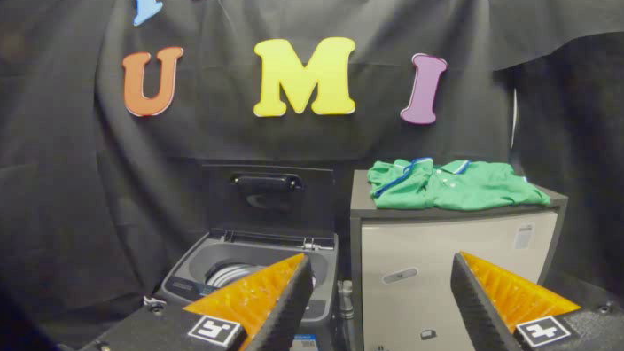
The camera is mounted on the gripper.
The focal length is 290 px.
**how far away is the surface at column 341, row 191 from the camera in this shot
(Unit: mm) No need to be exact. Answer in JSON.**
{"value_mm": 1058}

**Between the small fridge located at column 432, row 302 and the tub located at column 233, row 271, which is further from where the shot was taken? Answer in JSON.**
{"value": "tub"}

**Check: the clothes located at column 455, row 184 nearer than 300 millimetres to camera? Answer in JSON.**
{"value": false}

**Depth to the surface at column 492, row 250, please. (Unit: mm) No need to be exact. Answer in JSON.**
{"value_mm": 379}

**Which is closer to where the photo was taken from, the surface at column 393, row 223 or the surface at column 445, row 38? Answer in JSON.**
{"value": "surface at column 393, row 223"}

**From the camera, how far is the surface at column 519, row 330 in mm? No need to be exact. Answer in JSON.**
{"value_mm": 60}

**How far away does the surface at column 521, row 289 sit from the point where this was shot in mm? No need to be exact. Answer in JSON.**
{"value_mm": 89}

